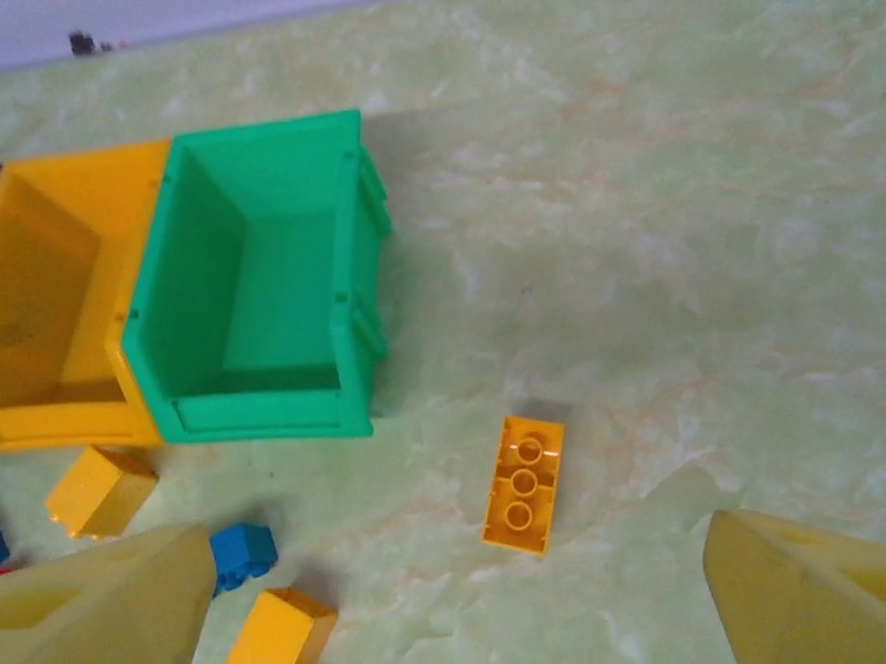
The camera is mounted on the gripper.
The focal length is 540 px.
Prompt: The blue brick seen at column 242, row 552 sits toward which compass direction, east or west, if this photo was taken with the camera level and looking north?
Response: west

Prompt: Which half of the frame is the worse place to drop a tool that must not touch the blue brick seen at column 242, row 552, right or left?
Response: left

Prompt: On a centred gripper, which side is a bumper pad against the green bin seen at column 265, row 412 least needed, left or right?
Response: right

